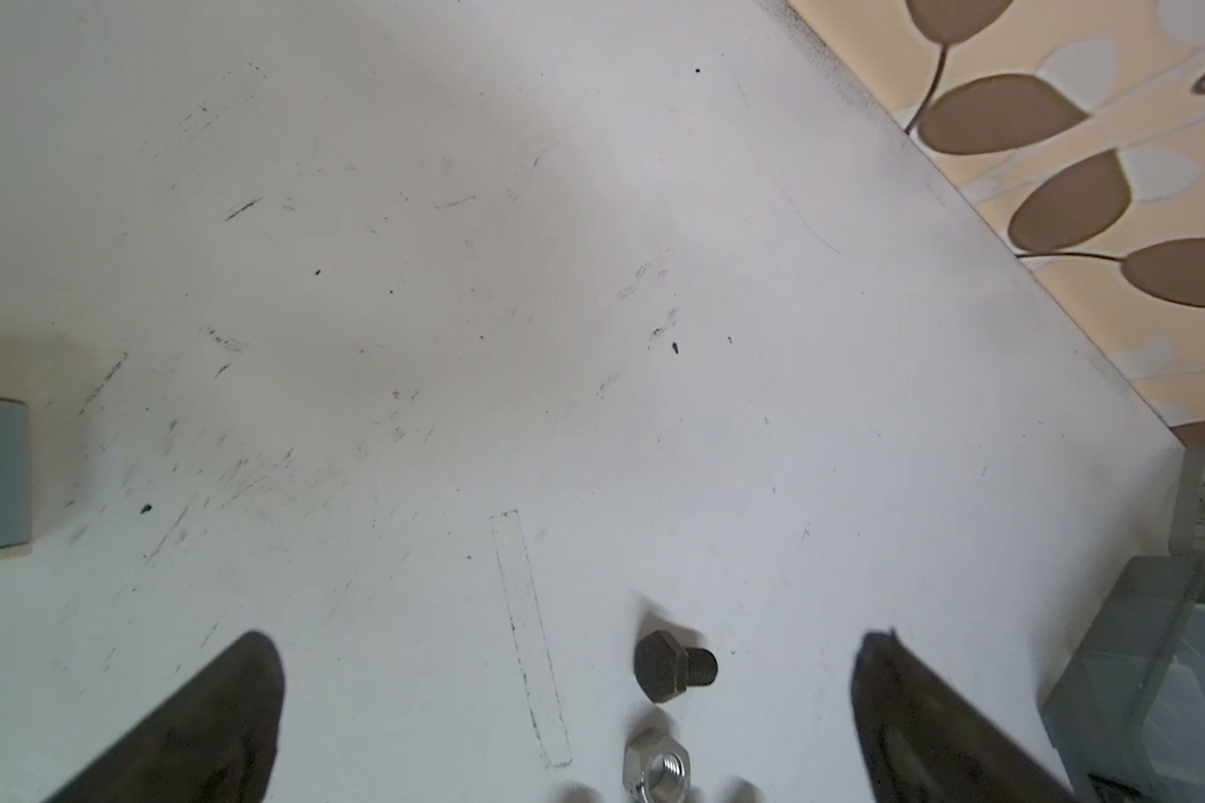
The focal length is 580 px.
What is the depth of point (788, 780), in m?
0.26
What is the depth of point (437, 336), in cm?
23.0
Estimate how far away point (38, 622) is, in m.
0.16
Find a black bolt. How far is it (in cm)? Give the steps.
Position in the image: (671, 667)
Opposite edges: (635, 676), (705, 649)
Apparent span = √((705 - 635)² + (676 - 649)²) = 75 px
Actual span ≈ 3.1 cm
Depth = focal length · actual span / apparent span = 580 · 3.1 / 75 = 24.0 cm
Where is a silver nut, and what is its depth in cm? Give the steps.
Position in the image: (654, 757)
Opposite edges: (623, 772), (689, 772)
Apparent span = 689 - 623 = 66 px
Actual span ≈ 2.7 cm
Depth = focal length · actual span / apparent span = 580 · 2.7 / 66 = 23.7 cm
